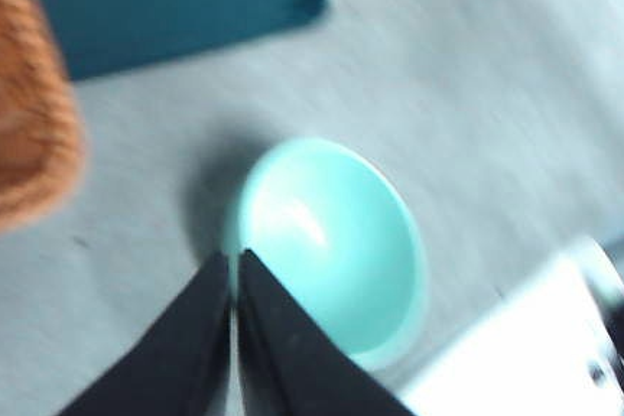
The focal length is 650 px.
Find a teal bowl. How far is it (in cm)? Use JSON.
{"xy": [318, 213], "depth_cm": 42.0}
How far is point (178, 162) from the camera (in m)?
0.386
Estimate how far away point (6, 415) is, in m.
0.288
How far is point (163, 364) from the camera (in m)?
0.083
